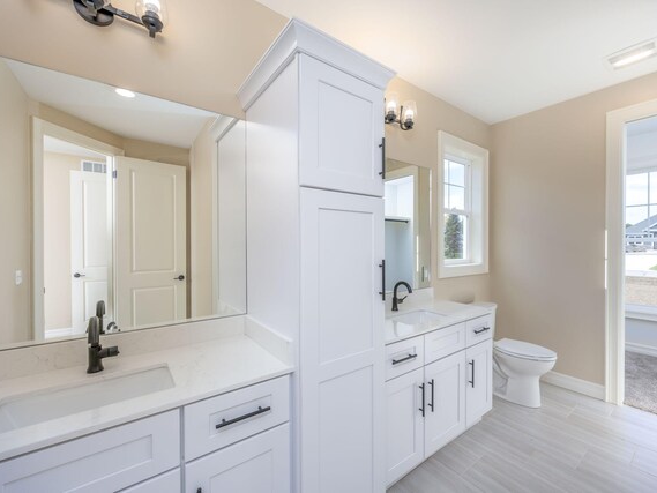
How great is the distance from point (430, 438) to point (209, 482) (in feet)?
4.25

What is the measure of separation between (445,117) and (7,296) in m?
3.15

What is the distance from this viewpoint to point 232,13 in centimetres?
159

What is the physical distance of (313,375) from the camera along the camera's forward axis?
1164mm

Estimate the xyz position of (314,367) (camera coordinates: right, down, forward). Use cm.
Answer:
(-5, 49, 117)

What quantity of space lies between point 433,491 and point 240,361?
4.39ft

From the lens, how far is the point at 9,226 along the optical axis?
45.5 inches

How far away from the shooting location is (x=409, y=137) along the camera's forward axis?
2.41m

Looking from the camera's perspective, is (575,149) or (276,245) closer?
(276,245)

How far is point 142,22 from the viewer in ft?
4.29

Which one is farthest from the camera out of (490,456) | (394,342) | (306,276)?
(490,456)

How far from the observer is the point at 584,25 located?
1.73m

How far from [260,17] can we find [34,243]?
1.59 m

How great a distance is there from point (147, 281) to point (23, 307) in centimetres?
42

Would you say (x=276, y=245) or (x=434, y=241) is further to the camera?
(x=434, y=241)

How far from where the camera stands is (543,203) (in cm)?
274

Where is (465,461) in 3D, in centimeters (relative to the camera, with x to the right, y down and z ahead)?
(88, 136, 177)

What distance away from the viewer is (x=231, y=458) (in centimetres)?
103

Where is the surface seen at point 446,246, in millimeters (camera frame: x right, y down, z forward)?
(1189, 0, 2802)

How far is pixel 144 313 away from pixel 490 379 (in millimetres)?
2357

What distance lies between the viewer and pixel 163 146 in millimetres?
1502

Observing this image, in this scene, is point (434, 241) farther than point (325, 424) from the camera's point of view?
Yes

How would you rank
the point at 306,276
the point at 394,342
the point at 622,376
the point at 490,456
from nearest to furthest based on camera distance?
1. the point at 306,276
2. the point at 394,342
3. the point at 490,456
4. the point at 622,376
